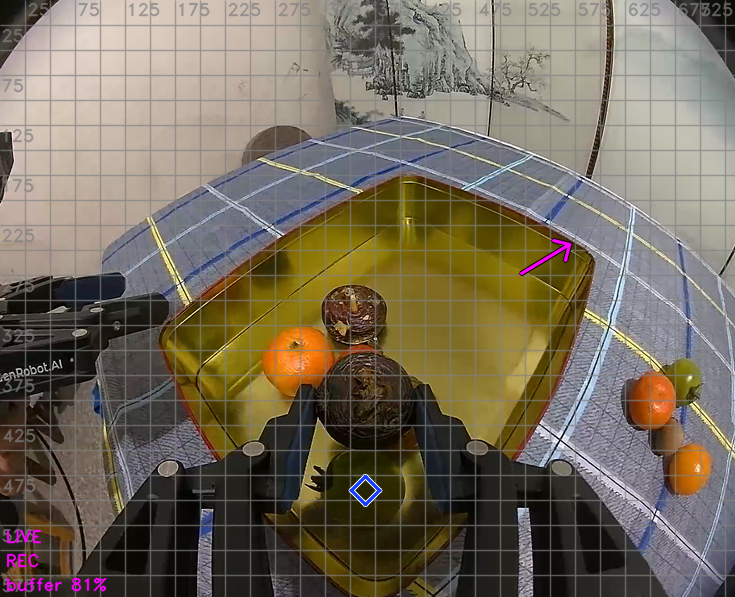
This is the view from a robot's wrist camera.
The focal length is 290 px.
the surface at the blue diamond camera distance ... 0.097 m
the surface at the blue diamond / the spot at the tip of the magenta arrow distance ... 0.198 m
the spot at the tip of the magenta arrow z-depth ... 0.170 m
